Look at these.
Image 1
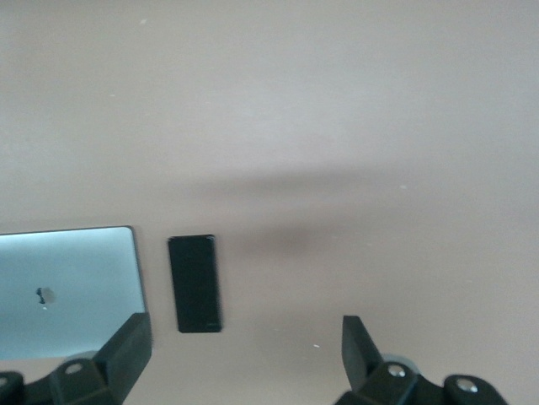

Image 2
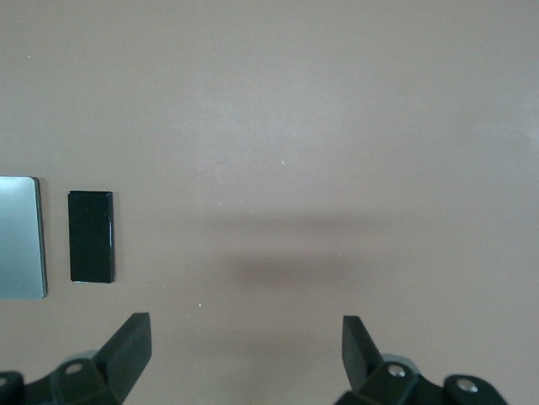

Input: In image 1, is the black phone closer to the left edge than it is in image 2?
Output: No
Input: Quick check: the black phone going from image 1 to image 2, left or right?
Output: Left
